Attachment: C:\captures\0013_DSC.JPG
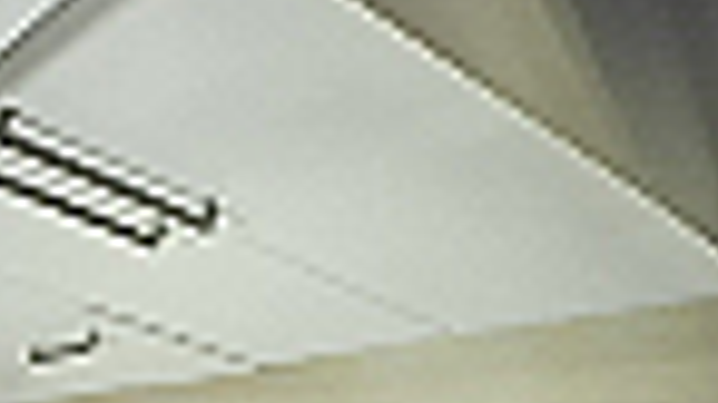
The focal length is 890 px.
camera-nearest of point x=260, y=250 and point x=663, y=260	Point x=663, y=260.
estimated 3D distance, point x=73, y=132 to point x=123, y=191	8.5 cm.
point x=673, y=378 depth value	108.1 cm.
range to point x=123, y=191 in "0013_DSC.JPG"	95.1 cm.
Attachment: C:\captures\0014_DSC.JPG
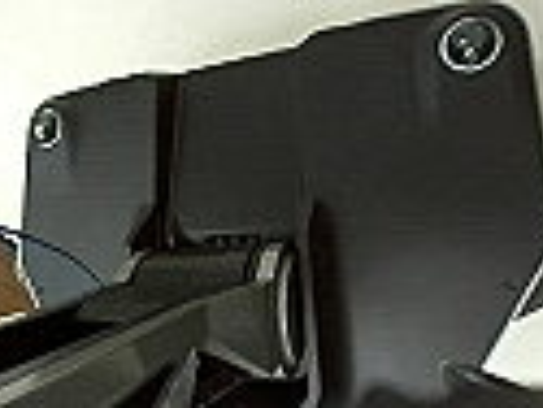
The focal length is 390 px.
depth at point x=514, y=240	37.0 cm.
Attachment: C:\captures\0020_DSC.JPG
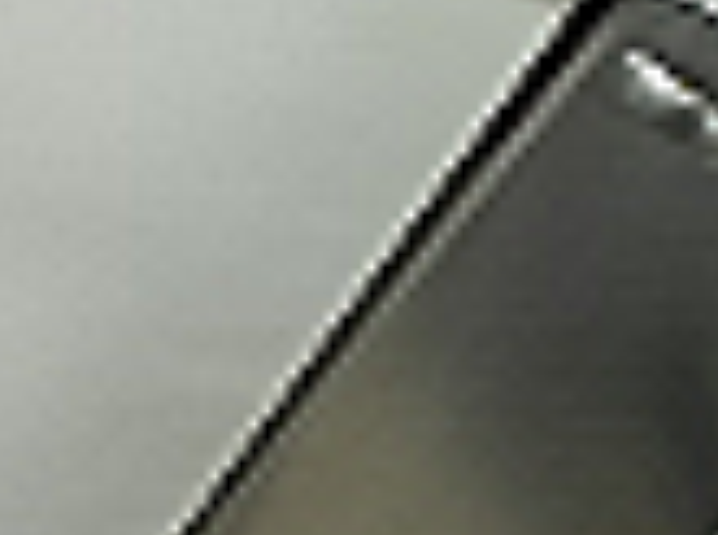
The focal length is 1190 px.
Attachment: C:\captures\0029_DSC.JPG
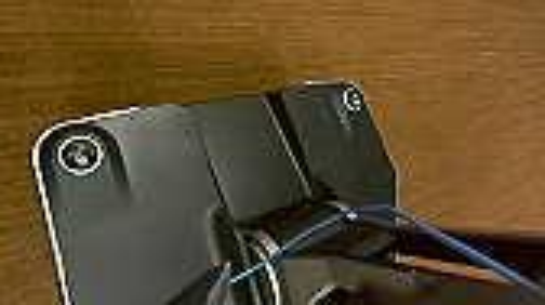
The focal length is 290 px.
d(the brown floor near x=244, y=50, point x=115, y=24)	34.4 cm.
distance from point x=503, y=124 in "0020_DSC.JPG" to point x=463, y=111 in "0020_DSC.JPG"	3.3 cm.
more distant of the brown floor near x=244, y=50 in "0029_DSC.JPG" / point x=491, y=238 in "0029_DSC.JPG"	The brown floor near x=244, y=50 in "0029_DSC.JPG".
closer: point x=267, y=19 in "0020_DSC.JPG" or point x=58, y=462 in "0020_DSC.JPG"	Point x=267, y=19 in "0020_DSC.JPG".
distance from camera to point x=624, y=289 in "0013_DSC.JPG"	101.1 cm.
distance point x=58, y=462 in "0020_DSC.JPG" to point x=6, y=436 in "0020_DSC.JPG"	4.2 cm.
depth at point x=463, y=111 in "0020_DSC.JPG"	68.0 cm.
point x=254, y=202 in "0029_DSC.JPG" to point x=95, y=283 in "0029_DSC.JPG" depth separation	14.6 cm.
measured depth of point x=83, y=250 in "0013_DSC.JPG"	122.7 cm.
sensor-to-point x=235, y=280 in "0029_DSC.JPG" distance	42.0 cm.
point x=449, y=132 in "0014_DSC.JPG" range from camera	39.5 cm.
